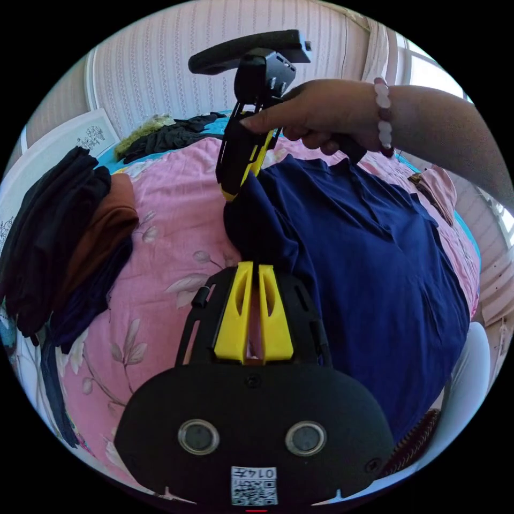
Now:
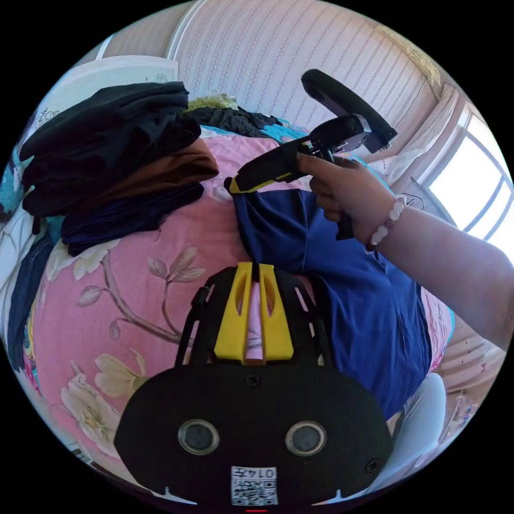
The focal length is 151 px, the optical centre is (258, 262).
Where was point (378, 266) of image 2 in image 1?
[383, 235]
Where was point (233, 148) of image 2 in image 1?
[165, 169]
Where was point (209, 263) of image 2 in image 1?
[151, 334]
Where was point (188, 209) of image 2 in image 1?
[125, 273]
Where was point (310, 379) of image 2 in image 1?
on the gripper
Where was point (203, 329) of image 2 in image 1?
on the gripper
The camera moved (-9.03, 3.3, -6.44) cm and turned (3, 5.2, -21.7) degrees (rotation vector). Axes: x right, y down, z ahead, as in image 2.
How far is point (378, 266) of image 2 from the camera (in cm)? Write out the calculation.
In image 1: (383, 235)
Lens distortion: too large to triangulate
Depth by eye ~ 28.3 cm
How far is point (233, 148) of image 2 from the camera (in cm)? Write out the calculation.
In image 1: (165, 169)
Lens distortion: too large to triangulate
Depth by eye ~ 36.5 cm
